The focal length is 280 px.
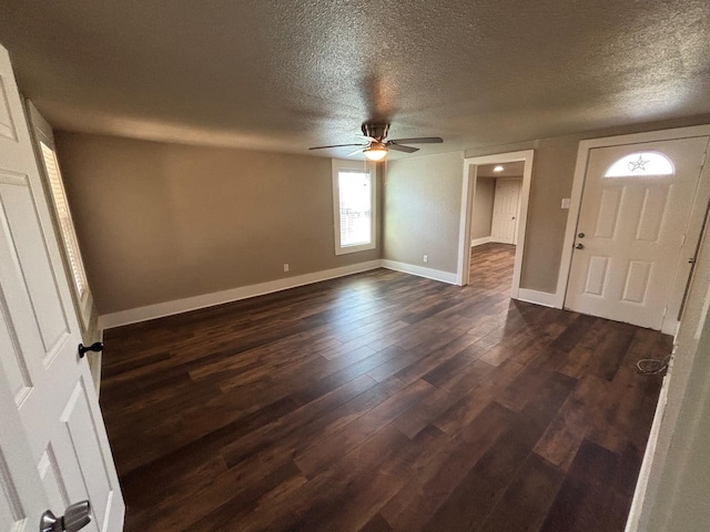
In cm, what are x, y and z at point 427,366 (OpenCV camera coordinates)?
(66, 91, 259)

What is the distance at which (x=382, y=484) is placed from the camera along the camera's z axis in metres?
1.54

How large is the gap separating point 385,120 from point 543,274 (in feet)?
9.82

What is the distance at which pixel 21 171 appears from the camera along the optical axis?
0.92 m

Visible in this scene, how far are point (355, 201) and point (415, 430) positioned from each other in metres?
4.38

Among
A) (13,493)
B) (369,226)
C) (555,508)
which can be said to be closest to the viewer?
(13,493)

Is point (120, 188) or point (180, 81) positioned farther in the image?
point (120, 188)

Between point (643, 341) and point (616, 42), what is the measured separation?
2.99 m

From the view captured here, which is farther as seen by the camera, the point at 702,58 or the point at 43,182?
the point at 43,182

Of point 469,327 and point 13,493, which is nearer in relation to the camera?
point 13,493

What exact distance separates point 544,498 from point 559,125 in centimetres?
327

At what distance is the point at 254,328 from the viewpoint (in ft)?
11.1

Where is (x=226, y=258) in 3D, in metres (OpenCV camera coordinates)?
(-1.90, -0.11, 4.21)

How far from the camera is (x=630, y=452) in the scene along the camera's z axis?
1.70 metres

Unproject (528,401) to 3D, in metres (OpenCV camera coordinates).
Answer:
(1.30, 1.02, 2.13)

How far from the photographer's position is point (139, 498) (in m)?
1.49

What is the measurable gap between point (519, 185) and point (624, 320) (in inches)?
223

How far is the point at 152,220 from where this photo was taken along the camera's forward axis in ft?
11.7

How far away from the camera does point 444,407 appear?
209cm

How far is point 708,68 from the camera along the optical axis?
5.39ft

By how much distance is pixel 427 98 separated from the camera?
2.10 metres

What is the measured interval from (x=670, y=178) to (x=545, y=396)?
2.65m

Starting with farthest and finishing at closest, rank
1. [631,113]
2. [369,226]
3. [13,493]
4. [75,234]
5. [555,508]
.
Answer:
[369,226]
[75,234]
[631,113]
[555,508]
[13,493]
